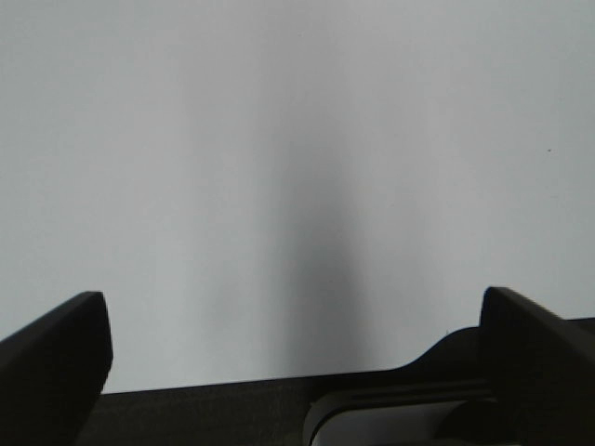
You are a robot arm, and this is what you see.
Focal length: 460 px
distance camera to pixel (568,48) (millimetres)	361
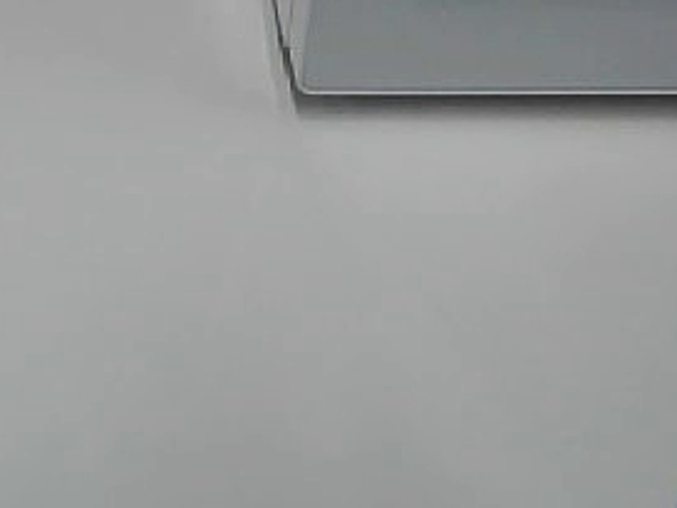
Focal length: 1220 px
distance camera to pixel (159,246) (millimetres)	466
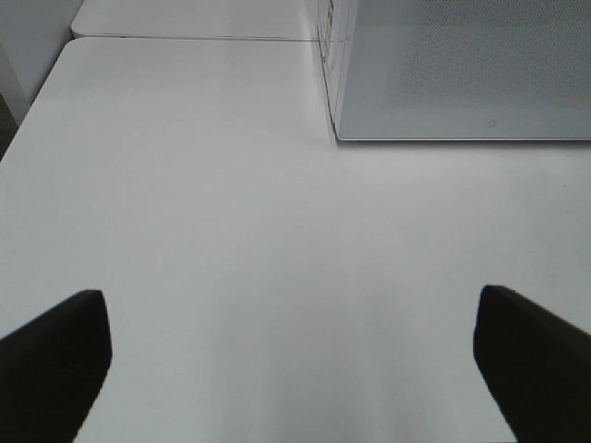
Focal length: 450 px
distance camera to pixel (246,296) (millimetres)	387
